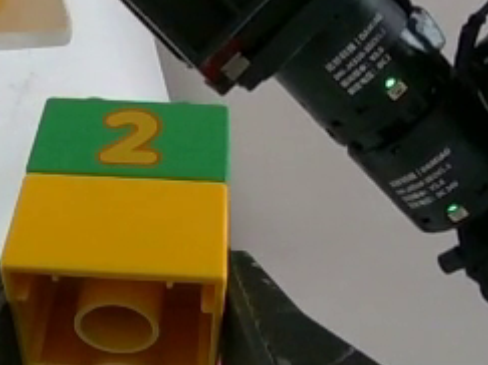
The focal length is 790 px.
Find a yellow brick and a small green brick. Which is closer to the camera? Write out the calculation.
Yellow brick: pixel (115, 263), depth ≈ 11.1 cm
Small green brick: pixel (89, 137), depth ≈ 13.1 cm
Compare the depths: 11.1 < 13.1
Answer: yellow brick
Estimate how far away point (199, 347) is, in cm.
12.8
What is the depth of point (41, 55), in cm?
54.7
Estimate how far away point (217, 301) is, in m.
0.116
